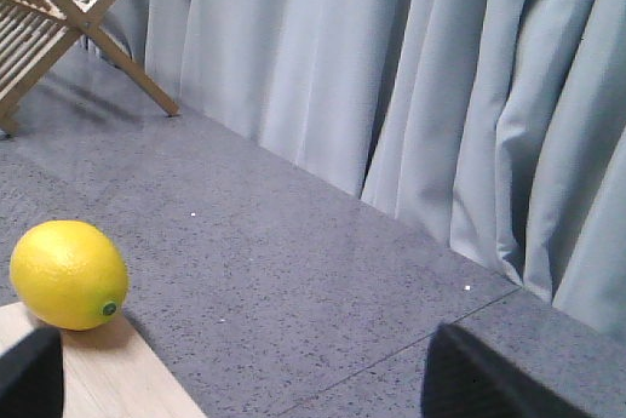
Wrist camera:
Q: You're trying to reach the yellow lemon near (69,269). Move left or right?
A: left
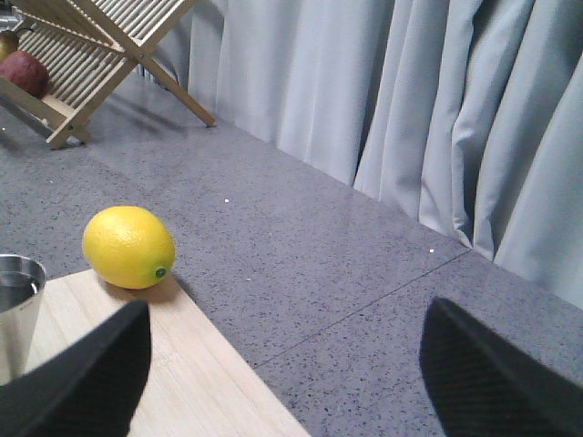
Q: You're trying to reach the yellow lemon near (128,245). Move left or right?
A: left
